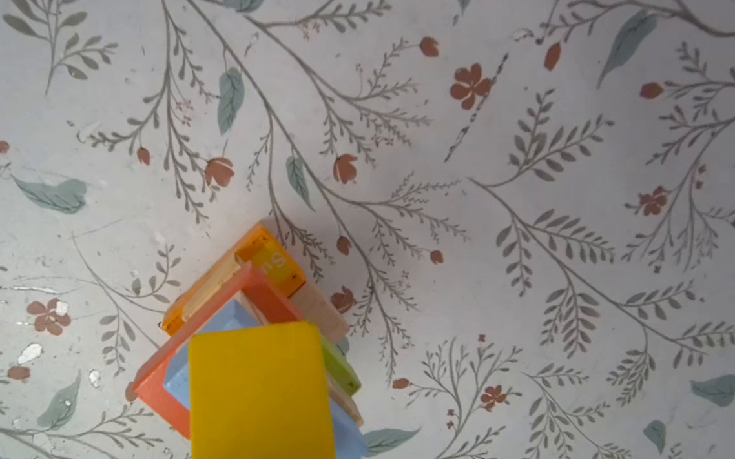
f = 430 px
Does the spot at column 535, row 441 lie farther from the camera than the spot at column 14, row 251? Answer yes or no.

Yes

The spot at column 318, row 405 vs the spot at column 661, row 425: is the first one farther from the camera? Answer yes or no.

No

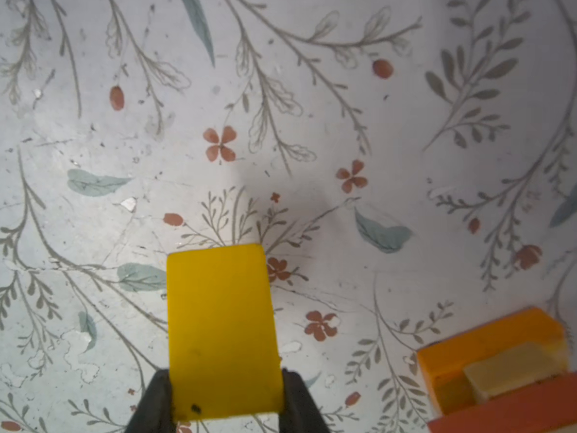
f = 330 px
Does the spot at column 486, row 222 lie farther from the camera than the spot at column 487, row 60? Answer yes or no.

Yes

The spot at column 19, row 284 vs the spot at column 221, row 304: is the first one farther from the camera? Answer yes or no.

Yes

